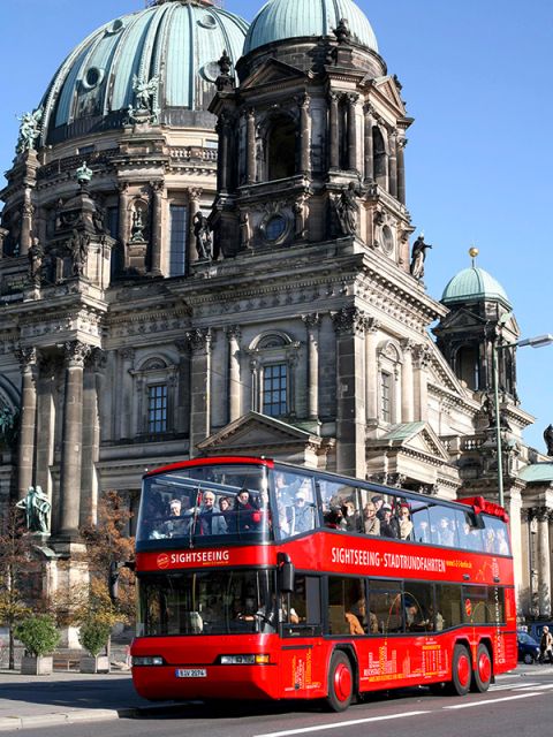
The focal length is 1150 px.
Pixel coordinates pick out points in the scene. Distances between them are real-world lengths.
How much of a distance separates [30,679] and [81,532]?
21.3 metres

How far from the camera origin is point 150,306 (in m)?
57.2

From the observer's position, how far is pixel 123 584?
167ft

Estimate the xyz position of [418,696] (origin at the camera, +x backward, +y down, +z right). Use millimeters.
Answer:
(-27875, 7978, 3463)

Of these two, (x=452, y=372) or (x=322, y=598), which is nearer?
(x=322, y=598)

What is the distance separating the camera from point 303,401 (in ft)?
167

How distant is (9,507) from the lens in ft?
191

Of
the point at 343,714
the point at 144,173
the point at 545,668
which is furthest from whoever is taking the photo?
the point at 144,173

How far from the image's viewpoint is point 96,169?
237 ft

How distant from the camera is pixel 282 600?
2175 centimetres

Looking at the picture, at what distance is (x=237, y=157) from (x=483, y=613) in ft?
106

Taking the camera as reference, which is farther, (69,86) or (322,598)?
(69,86)

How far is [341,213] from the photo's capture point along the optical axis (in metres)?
50.9

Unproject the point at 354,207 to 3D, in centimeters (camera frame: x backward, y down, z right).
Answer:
(-5094, -715, 346)

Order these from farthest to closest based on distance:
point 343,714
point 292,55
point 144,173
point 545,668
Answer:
point 144,173
point 292,55
point 545,668
point 343,714

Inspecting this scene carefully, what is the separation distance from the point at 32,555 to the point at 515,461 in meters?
29.8

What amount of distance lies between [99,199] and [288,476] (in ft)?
172

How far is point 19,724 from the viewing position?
19.9m

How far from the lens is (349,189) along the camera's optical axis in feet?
167

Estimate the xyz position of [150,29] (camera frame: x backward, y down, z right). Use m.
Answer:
(-77.62, -23.00, -8.55)

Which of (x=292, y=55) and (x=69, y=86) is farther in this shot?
(x=69, y=86)

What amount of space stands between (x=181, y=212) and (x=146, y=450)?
2137 cm

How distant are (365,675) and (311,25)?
128 ft
